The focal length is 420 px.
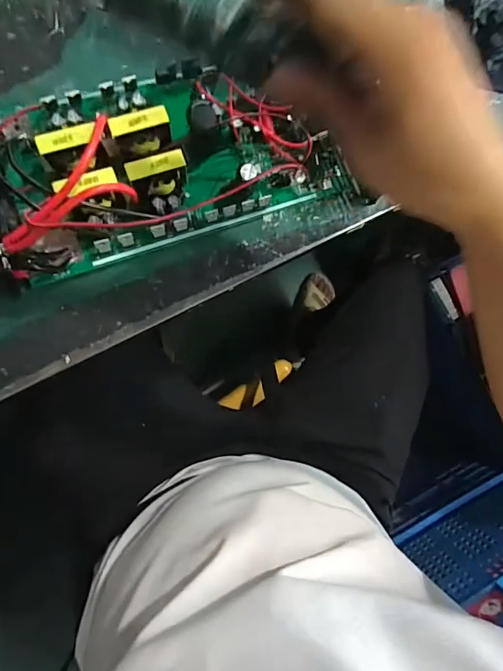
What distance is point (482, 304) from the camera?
0.246 meters

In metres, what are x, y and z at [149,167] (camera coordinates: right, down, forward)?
(-0.070, -0.118, 0.301)

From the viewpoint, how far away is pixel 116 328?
0.342 metres

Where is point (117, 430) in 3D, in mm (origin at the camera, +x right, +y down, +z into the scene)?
(-167, 119, 559)

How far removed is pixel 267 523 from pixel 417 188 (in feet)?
0.911

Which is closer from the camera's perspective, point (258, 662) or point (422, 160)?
point (422, 160)

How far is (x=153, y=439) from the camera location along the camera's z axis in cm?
57.7

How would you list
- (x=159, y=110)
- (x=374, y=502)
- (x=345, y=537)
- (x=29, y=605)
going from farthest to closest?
1. (x=29, y=605)
2. (x=374, y=502)
3. (x=345, y=537)
4. (x=159, y=110)

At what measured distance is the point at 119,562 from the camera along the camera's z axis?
1.406 feet

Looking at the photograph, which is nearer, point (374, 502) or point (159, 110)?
point (159, 110)

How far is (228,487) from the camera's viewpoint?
40.2cm

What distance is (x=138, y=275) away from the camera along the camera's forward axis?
341mm

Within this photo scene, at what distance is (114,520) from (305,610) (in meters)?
0.355

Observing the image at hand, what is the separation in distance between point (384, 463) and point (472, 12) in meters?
0.475

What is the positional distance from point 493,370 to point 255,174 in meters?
0.223

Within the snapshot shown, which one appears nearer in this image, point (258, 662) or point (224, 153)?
point (258, 662)

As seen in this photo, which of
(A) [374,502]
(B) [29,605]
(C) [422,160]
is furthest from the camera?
(B) [29,605]

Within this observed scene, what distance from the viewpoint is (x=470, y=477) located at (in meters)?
0.814

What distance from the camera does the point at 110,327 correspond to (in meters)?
0.342

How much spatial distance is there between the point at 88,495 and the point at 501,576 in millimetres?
587

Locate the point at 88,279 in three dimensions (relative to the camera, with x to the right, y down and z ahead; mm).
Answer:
(-124, -44, 337)

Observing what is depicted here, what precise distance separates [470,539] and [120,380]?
2.079 ft

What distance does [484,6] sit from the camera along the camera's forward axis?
1.079 feet
